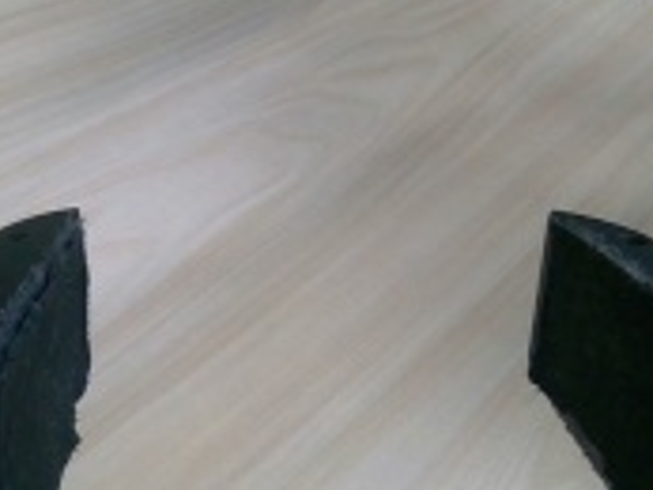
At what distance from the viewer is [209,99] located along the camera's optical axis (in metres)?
0.357

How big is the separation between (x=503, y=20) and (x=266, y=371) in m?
0.276

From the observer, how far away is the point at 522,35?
0.475m

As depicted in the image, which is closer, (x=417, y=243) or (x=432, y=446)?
(x=432, y=446)

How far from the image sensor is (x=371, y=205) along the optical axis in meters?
0.365

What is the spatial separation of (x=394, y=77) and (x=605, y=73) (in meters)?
0.148

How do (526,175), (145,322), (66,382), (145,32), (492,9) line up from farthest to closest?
(492,9)
(526,175)
(145,32)
(145,322)
(66,382)

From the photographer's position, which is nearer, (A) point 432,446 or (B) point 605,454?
(B) point 605,454

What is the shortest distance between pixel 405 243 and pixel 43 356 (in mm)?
293

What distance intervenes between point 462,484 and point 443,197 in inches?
5.19

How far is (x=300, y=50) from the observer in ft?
1.299

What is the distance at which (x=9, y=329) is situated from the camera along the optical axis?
6.9 cm

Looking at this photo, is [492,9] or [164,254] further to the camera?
[492,9]

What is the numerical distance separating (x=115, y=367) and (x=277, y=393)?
0.197 ft

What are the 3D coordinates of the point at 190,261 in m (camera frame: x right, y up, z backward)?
(-0.053, -0.006, -0.313)

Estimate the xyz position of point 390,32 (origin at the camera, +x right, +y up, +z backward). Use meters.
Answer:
(0.033, 0.112, -0.431)

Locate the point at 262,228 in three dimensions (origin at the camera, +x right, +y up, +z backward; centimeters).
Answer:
(-2.7, 0.7, -33.5)

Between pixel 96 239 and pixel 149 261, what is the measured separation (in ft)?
0.071

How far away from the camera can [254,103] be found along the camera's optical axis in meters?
0.368

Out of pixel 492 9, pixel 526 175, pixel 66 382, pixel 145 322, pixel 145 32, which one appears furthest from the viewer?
pixel 492 9

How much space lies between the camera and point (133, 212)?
1.027 ft

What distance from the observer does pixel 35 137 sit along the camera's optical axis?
0.312m

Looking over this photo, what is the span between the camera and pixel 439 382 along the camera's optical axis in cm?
33.3
